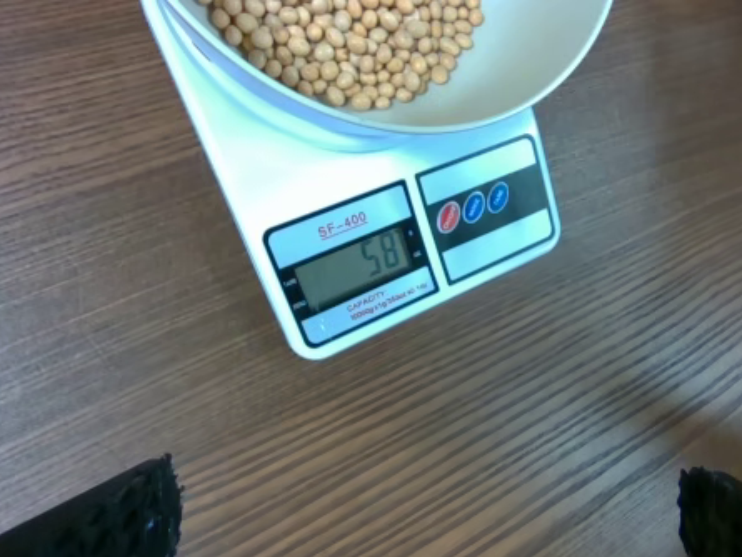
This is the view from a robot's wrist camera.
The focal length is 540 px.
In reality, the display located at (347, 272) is 20 mm wide.
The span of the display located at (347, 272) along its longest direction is 49 mm.
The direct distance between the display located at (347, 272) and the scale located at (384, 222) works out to 28 mm.
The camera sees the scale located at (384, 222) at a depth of 242 mm.
